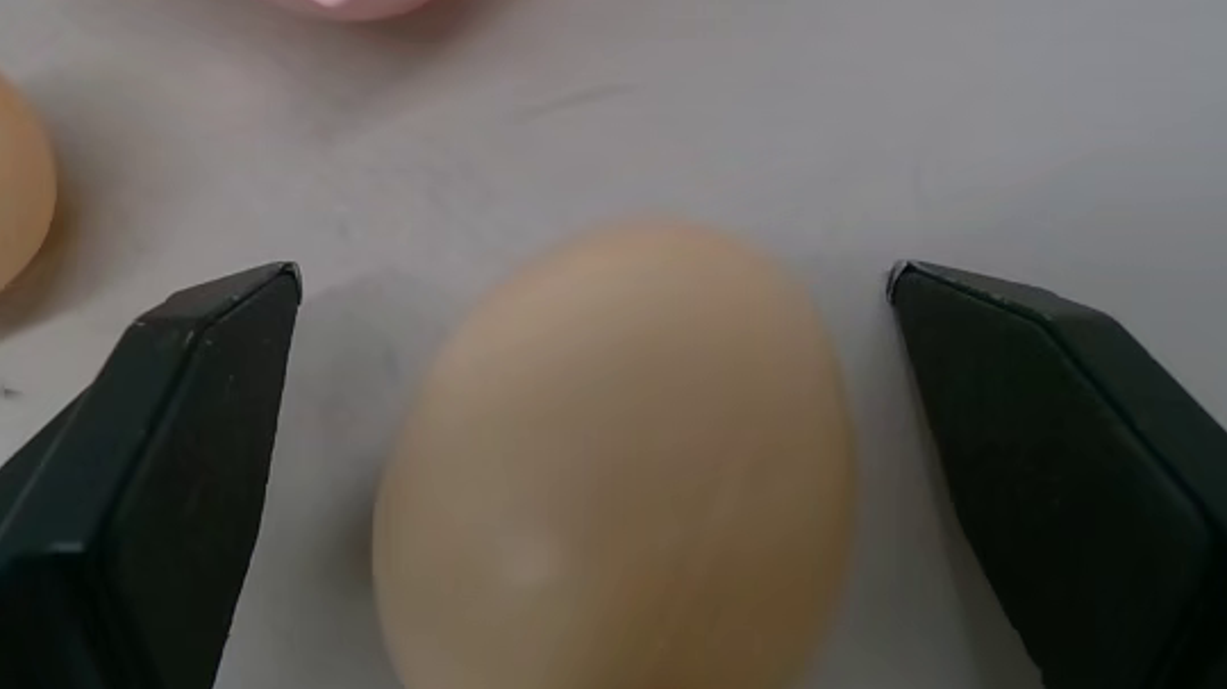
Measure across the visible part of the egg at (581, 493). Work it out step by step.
Physical size ≈ 4.2 cm
Opposite edges: (378, 493), (855, 493)
Apparent size = 855 − 378 = 477 px
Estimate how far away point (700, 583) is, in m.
0.068
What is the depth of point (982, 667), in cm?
8.4
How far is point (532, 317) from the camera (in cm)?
7.6
